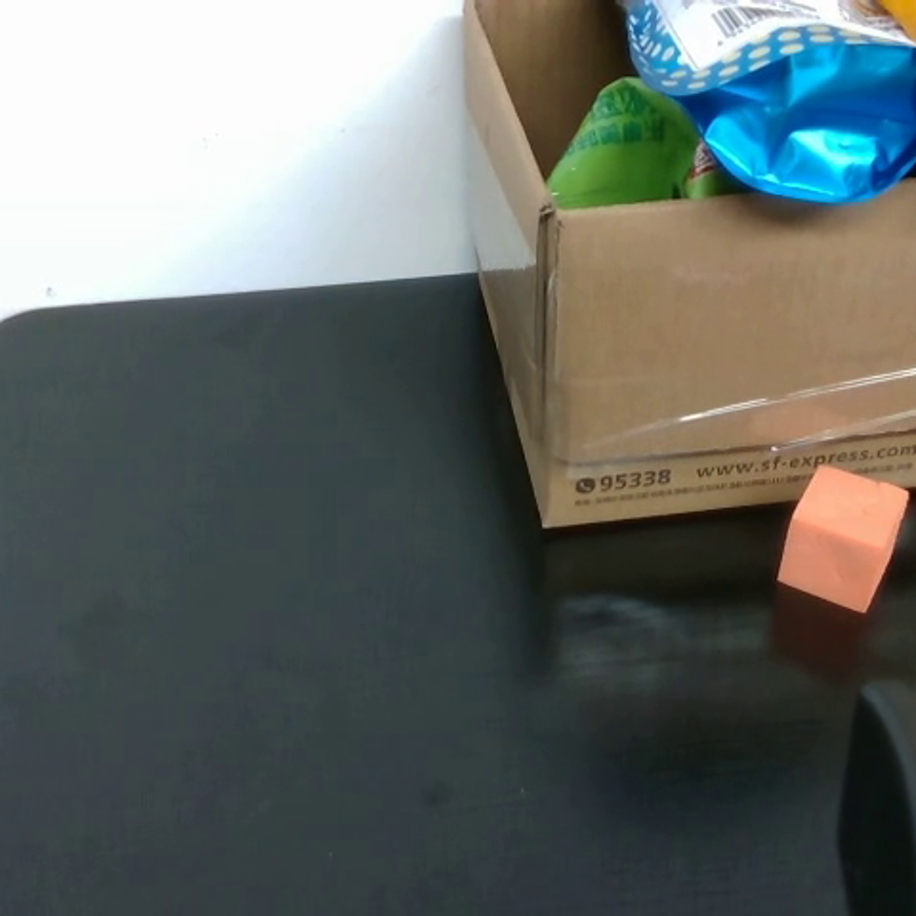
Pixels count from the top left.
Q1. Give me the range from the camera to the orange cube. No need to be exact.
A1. 44 cm

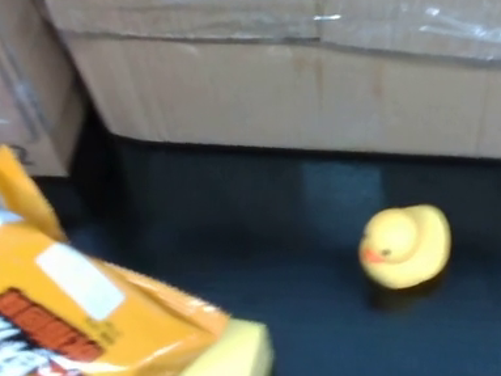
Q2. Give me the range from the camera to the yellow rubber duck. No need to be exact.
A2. 42 cm

